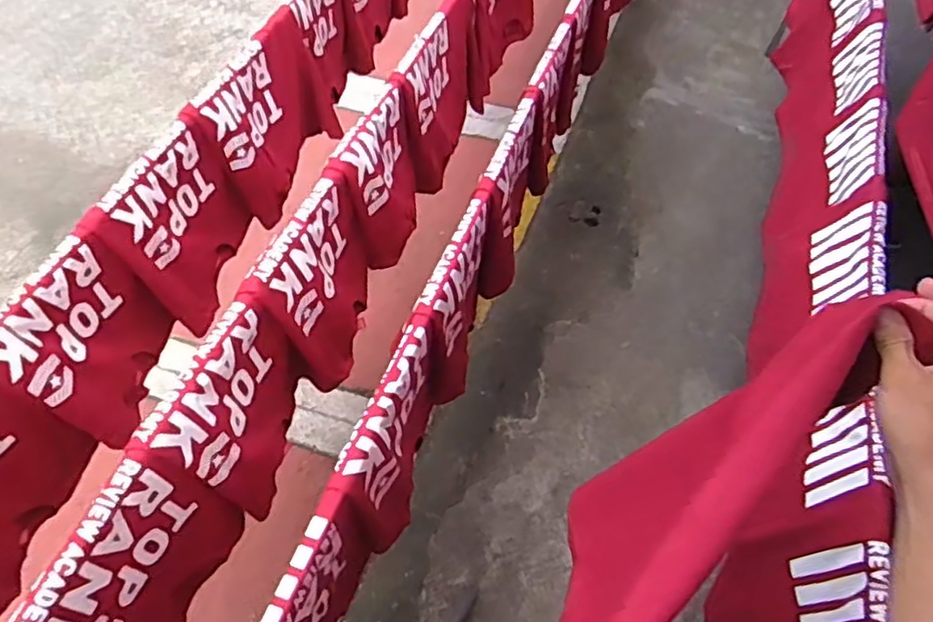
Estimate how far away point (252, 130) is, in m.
1.374
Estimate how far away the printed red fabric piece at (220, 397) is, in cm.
99.6
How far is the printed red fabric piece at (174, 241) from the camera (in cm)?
123.5
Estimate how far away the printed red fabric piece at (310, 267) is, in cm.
116.3
